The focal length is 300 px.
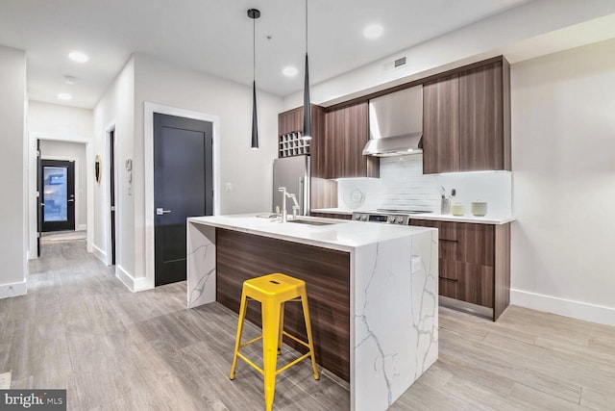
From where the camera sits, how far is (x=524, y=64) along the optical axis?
3.09 metres

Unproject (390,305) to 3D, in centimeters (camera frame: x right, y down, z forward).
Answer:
(47, 56, 167)

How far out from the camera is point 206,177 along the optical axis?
4301 mm

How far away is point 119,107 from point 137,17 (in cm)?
165

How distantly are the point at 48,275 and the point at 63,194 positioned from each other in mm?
6402

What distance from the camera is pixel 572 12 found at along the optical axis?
2445 millimetres

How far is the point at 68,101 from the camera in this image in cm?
546

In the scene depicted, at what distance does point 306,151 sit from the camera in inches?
183

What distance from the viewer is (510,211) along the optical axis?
3.18 m

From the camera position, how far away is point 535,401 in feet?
5.59

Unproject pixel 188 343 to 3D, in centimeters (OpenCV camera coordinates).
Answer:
(-95, 109, 238)

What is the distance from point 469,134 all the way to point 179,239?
3745mm

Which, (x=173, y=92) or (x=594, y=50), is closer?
(x=594, y=50)

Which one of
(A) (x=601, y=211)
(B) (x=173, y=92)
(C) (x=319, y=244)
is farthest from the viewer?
(B) (x=173, y=92)

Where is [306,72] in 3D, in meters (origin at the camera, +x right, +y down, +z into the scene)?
(-0.01, -1.10, 2.47)

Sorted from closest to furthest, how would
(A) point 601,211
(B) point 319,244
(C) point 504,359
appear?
(B) point 319,244 → (C) point 504,359 → (A) point 601,211

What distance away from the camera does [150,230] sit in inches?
147

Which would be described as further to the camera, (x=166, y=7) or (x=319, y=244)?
(x=166, y=7)

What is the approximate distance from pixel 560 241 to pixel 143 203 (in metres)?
4.59

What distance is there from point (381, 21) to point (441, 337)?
9.85ft

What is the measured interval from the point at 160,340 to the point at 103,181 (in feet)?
13.1

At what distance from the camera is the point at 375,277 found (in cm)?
155
